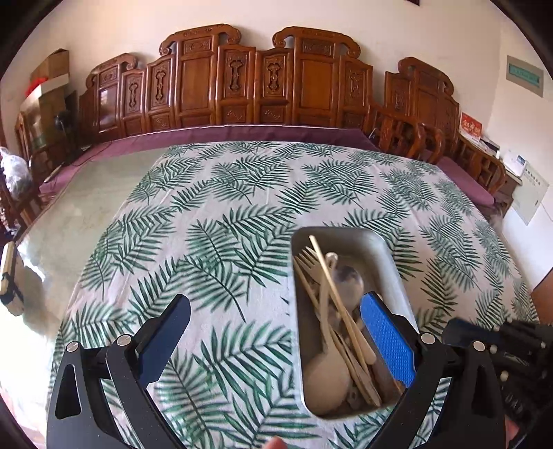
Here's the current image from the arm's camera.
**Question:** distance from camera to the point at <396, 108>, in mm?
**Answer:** around 1020 mm

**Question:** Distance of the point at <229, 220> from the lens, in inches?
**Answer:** around 13.2 in

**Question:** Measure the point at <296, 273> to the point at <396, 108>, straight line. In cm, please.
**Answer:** around 137.9 cm

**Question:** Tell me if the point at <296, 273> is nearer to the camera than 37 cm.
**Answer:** yes

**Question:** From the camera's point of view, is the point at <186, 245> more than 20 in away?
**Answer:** no

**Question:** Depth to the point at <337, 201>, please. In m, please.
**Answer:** around 0.387 m

